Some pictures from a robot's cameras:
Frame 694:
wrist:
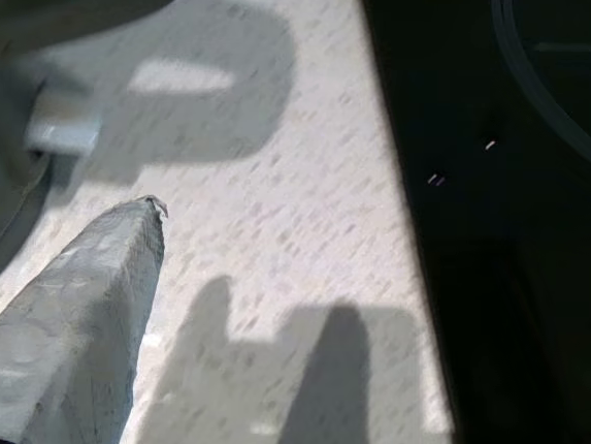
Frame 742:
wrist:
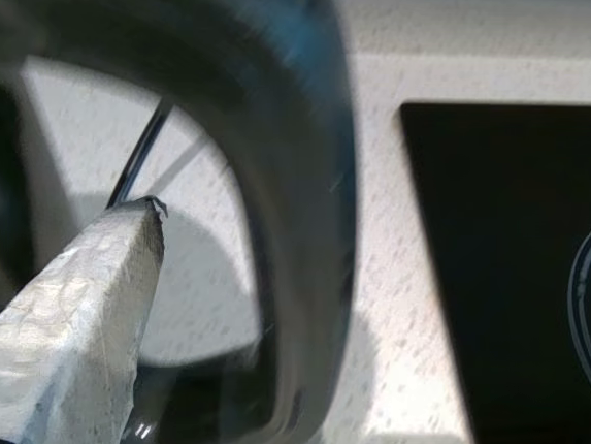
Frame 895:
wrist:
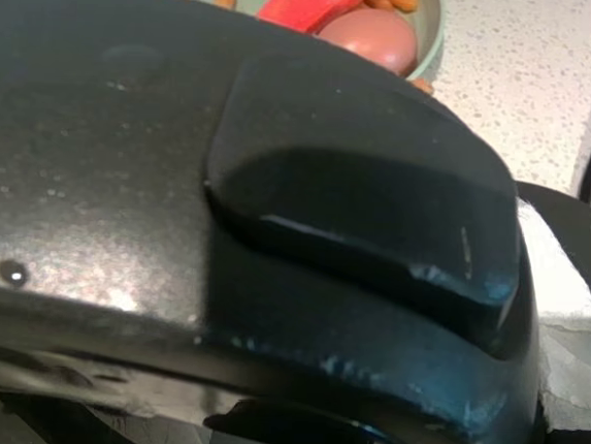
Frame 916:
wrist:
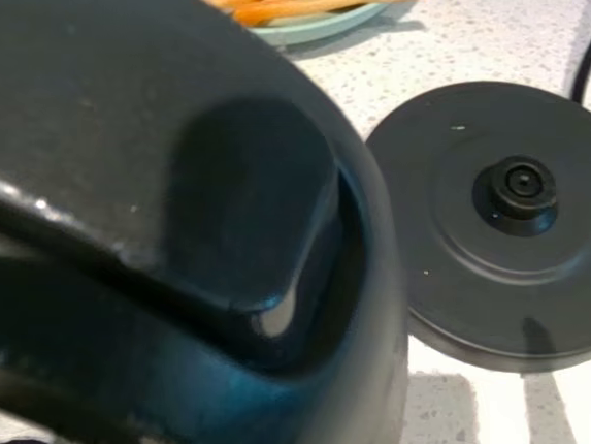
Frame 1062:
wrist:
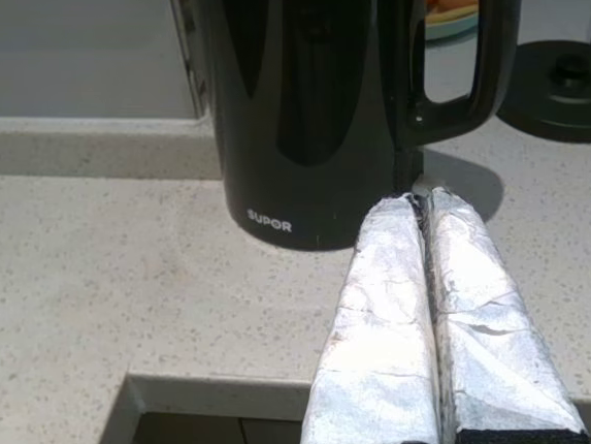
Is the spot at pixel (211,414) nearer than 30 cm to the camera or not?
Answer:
nope
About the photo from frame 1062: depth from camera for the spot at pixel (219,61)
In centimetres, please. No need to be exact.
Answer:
about 38 cm
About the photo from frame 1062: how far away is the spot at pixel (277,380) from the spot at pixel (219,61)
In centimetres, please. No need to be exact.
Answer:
about 18 cm
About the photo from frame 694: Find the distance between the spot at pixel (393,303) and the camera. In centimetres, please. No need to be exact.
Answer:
about 23 cm
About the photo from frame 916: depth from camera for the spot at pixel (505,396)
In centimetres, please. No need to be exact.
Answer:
about 25 cm
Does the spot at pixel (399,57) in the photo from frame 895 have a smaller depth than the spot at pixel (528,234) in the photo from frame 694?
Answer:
nope
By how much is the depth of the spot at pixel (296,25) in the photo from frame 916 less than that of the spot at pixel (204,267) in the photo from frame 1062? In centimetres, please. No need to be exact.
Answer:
12 cm
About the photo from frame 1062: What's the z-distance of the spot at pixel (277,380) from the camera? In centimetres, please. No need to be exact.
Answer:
about 38 cm
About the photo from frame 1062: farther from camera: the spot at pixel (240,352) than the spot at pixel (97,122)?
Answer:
nope
